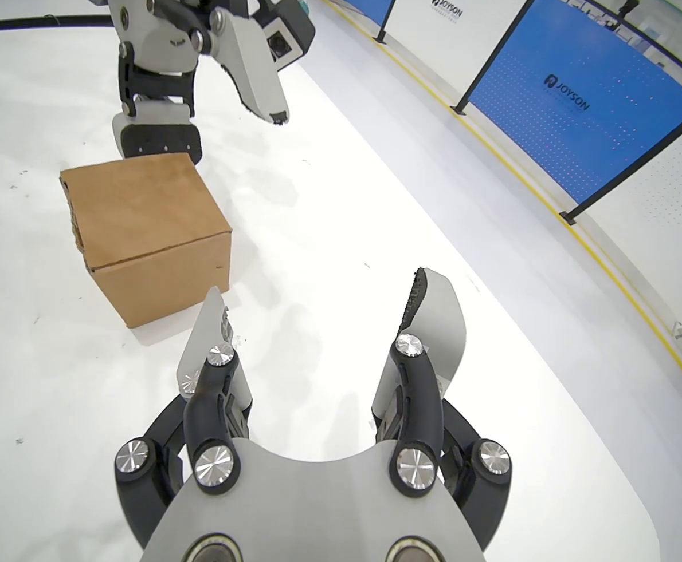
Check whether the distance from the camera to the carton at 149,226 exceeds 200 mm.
no

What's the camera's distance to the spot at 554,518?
roughly 235 mm

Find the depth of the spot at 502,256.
roughly 1648 mm

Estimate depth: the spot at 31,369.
roughly 162 mm

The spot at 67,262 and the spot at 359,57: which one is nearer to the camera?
the spot at 67,262

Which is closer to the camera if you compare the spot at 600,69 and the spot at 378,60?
the spot at 600,69

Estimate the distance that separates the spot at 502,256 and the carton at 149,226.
roughly 1819 mm

